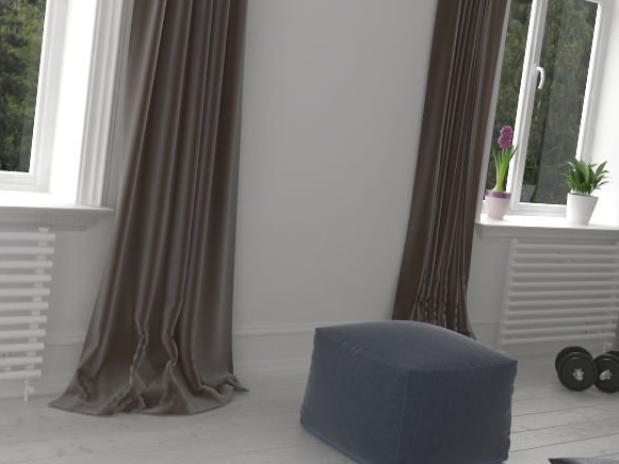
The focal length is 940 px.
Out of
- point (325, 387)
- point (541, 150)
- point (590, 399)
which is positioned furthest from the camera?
point (541, 150)

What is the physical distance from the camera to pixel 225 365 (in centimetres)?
373

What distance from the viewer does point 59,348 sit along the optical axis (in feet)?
11.2

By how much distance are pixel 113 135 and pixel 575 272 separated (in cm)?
259

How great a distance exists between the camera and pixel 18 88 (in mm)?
3527

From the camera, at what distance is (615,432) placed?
3.76 m

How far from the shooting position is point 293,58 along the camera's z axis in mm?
3763

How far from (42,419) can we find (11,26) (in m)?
1.43

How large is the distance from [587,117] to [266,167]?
2403 mm

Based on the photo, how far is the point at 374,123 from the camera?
406 cm

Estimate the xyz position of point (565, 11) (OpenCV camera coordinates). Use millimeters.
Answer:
(1412, -1220, 5132)

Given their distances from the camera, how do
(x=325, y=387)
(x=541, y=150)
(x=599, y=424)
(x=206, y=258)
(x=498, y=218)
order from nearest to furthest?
(x=325, y=387)
(x=206, y=258)
(x=599, y=424)
(x=498, y=218)
(x=541, y=150)

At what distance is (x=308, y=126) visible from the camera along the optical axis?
387cm

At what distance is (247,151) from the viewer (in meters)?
3.72

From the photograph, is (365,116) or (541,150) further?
(541,150)

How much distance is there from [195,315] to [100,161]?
0.66 metres

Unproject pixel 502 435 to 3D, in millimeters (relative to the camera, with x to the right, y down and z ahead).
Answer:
(644, 679, 3181)

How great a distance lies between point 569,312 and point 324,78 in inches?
75.9

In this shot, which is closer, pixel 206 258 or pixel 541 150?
pixel 206 258

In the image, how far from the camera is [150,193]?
3.39m

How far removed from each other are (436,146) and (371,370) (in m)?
1.45

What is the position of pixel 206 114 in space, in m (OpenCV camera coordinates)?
(-0.38, -0.43, 3.43)

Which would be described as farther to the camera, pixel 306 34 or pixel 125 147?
pixel 306 34
